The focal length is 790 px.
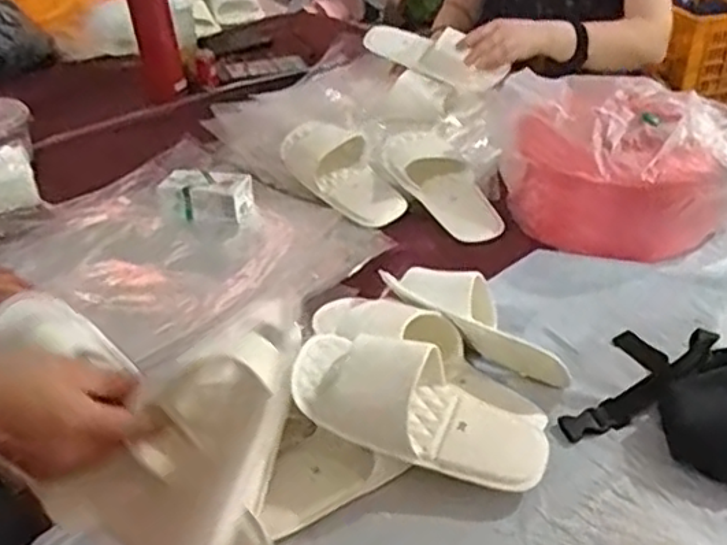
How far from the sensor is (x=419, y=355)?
67.7 cm

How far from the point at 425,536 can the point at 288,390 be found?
172 millimetres

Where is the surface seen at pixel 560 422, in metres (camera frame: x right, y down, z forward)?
(0.188, 0.143, 0.734)

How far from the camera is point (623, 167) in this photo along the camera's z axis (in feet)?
3.02

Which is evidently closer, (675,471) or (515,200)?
(675,471)

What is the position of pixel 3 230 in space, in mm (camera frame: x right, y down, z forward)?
(-468, -52, 1095)

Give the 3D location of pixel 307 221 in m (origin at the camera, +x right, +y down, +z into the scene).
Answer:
(-0.069, -0.064, 1.021)

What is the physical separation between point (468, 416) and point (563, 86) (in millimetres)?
555

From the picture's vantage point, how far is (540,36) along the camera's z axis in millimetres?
1234

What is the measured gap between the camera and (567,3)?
56.24 inches

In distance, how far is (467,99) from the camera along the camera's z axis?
1267 mm

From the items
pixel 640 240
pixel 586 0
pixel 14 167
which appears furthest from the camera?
pixel 586 0

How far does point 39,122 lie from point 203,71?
0.29 metres

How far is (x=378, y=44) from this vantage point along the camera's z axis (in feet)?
4.70

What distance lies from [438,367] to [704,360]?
0.859ft

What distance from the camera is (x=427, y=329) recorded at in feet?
2.46

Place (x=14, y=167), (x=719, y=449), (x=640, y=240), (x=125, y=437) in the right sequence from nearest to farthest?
(x=125, y=437) < (x=719, y=449) < (x=640, y=240) < (x=14, y=167)

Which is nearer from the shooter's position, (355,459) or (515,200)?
(355,459)

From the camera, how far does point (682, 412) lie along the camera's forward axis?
2.280ft

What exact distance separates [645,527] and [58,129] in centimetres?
109.6

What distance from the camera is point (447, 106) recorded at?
125.4 cm

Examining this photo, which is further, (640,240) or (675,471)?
(640,240)

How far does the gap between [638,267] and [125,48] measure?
43.72 inches
